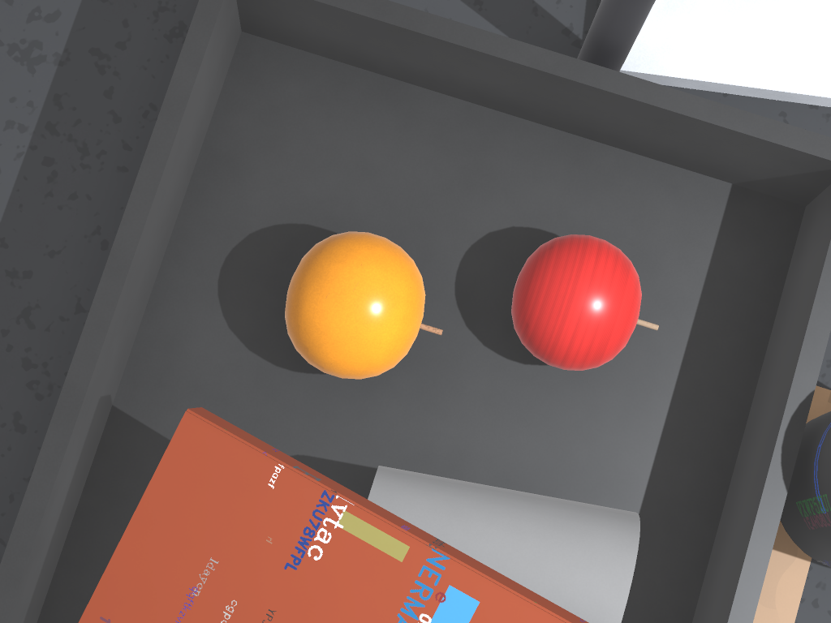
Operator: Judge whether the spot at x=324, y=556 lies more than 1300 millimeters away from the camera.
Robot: no
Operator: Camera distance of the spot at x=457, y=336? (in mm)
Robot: 793
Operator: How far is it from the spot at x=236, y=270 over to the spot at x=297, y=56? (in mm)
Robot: 107
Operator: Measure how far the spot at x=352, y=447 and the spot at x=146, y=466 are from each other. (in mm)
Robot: 94
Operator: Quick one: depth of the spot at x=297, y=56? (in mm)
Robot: 814
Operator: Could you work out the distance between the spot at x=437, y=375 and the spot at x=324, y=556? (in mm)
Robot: 137
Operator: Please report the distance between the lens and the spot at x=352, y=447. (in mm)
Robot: 782
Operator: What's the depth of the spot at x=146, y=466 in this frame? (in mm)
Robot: 776
